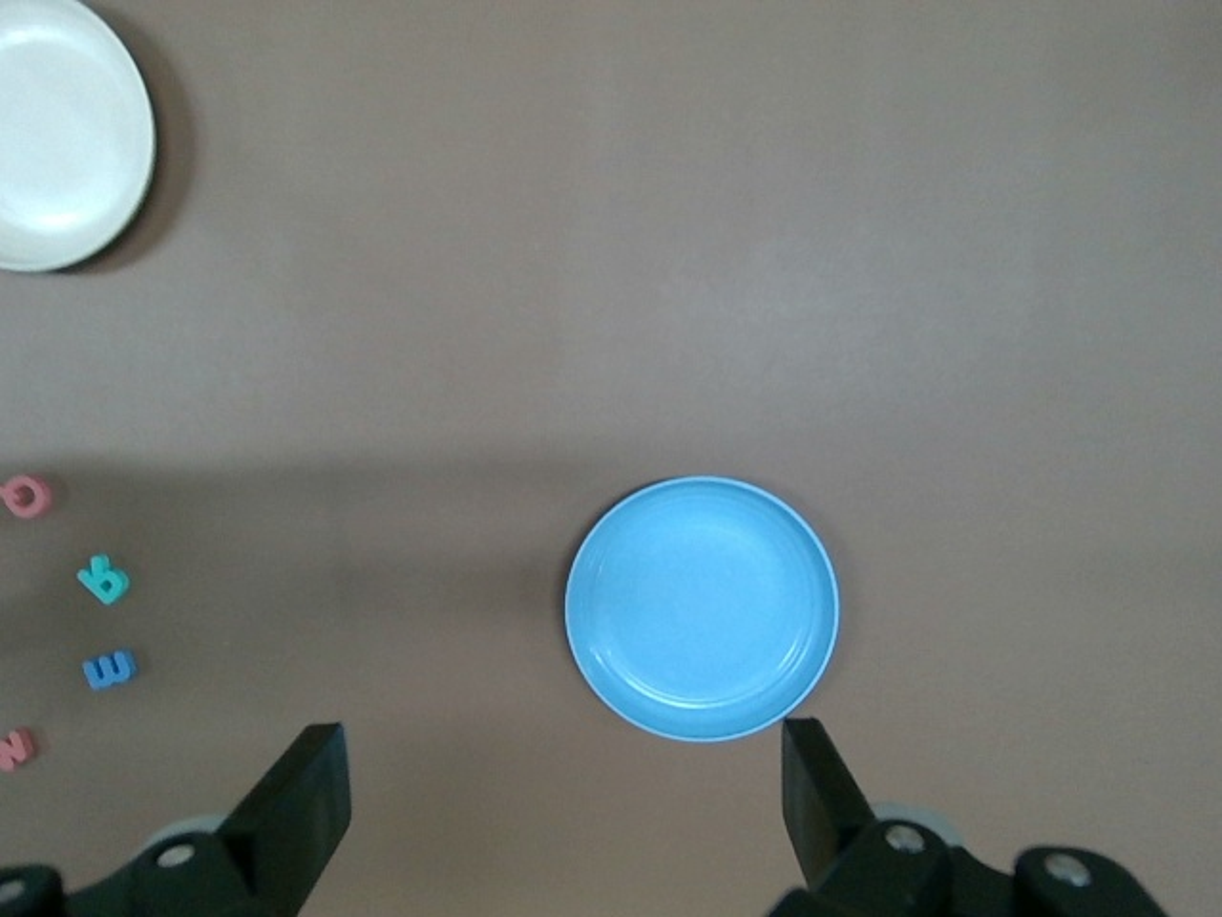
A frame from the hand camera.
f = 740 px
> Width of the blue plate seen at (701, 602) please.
About 19.6 cm
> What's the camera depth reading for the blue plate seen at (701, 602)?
About 55.0 cm
